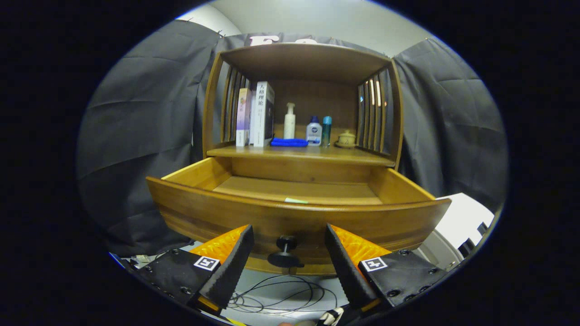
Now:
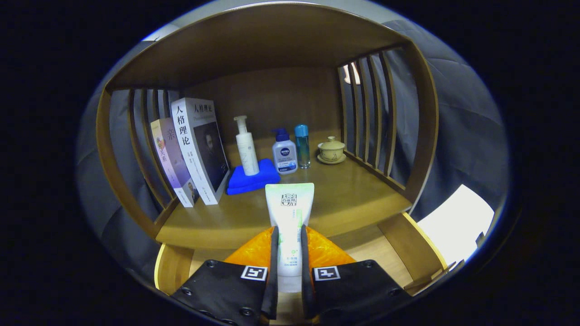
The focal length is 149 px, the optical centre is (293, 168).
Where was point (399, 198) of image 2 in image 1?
[385, 159]
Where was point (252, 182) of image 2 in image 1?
[289, 141]
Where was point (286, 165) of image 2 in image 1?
[313, 139]
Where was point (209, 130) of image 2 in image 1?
[270, 106]
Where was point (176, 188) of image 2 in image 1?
[240, 130]
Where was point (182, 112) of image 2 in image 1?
[263, 88]
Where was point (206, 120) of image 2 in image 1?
[270, 100]
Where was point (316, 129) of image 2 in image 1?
[338, 126]
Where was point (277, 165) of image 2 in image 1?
[307, 137]
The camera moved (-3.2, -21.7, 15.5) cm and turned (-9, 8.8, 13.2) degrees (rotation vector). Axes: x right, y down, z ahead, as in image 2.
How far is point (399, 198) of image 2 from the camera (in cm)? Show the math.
In image 1: (385, 159)
Lens distortion: too large to triangulate
Depth by eye ≈ 24.7 cm
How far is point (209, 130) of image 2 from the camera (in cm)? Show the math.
In image 1: (270, 106)
Lens distortion: too large to triangulate
Depth by eye ≈ 31.5 cm
